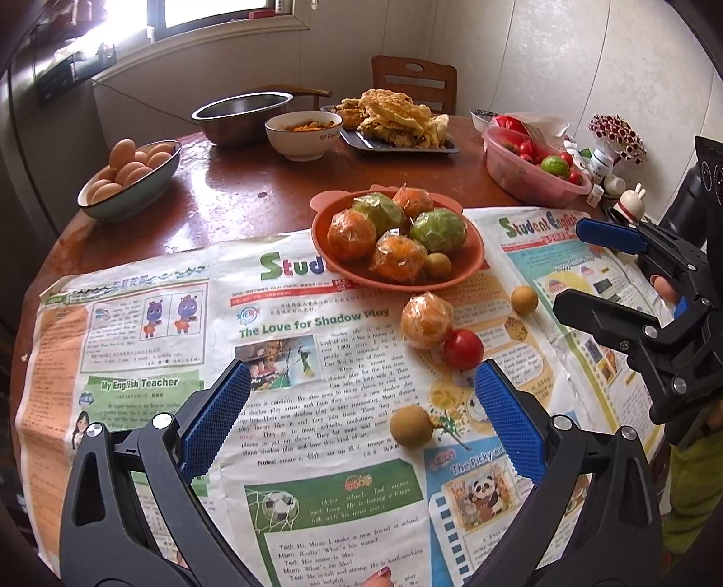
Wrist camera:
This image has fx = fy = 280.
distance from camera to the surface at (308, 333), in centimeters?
about 19.6 centimeters

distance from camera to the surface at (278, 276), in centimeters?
about 22.5 centimeters

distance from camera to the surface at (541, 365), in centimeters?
about 19.3 centimeters

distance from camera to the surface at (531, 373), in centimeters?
about 18.9 centimeters

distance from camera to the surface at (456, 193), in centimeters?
about 35.4 centimeters

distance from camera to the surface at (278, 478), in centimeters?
about 13.2 centimeters

